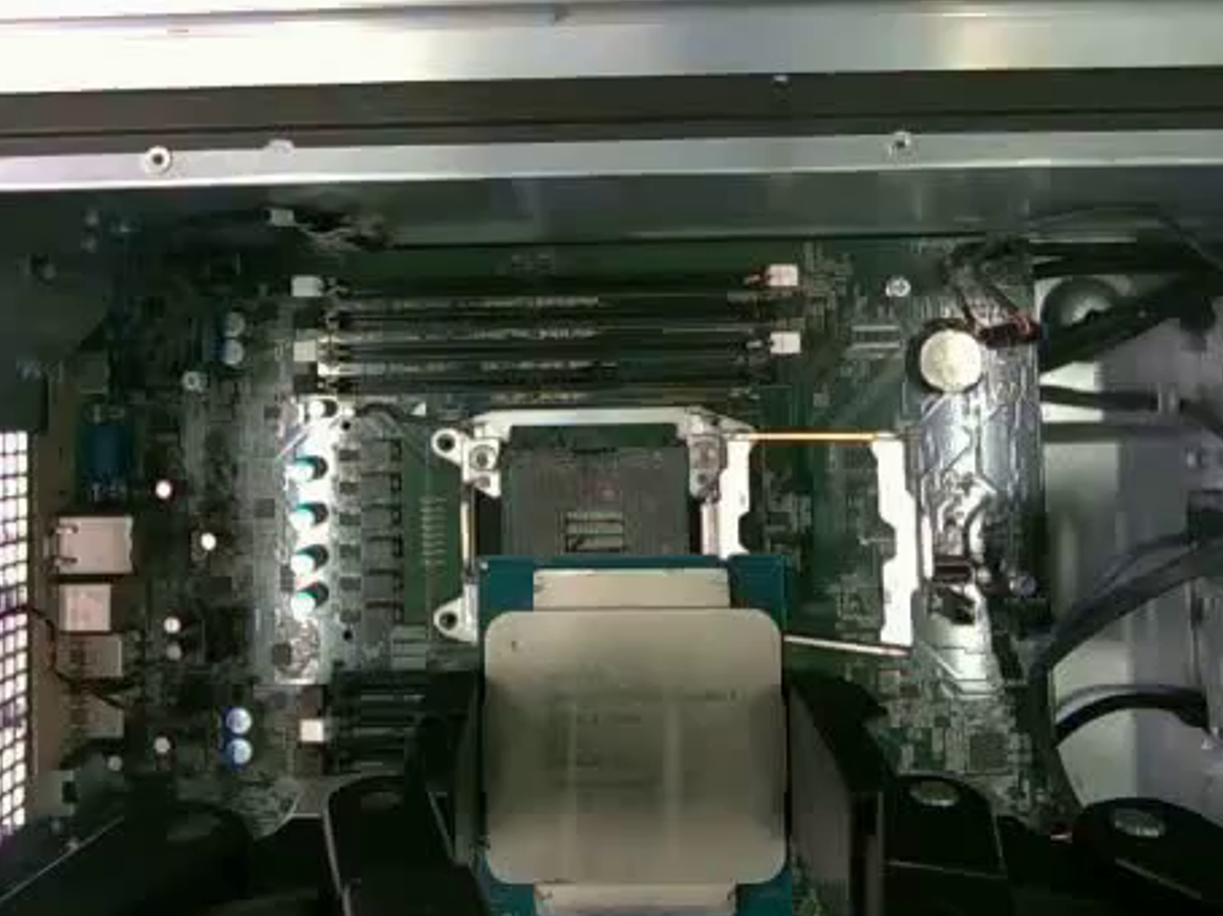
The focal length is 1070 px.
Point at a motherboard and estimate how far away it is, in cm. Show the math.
Pixel: (321, 429)
Endpoints: (57, 535), (1040, 525)
Size in the image = sqrt((1040 - 57)^2 + (535 - 525)^2) = 983 px
Physical size: about 30.1 cm
Distance from the camera = focal length * physical size / size in the image = 1070 * 30.1 / 983 = 32.8 cm
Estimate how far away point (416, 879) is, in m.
0.096
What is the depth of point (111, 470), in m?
0.338
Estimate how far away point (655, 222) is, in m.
0.321
